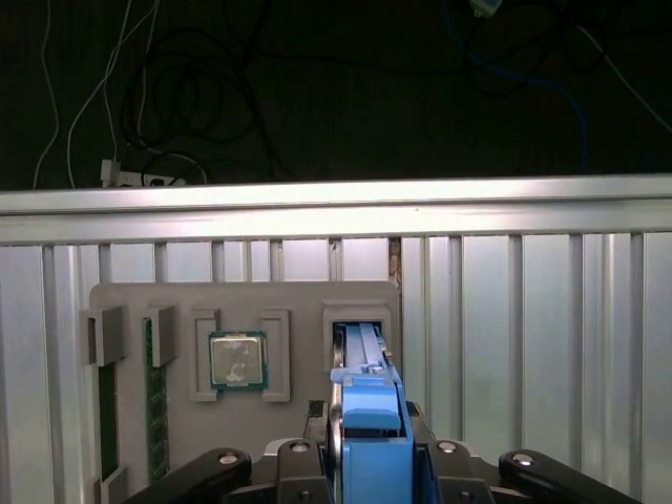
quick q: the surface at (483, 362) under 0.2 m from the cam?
Nope
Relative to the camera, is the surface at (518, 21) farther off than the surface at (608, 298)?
Yep
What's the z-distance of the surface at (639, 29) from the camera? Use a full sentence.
The depth of the surface at (639, 29) is 1.070 m.
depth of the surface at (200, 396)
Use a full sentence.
The surface at (200, 396) has a depth from the camera of 0.267 m.
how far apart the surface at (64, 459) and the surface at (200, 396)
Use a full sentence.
The direct distance between the surface at (64, 459) and the surface at (200, 396) works out to 0.120 m.
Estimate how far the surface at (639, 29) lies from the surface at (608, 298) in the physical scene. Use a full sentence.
A straight line from the surface at (608, 298) to the surface at (639, 29) would be 1.178 m long.
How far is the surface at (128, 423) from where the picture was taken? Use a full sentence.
The camera is separated from the surface at (128, 423) by 0.280 m.
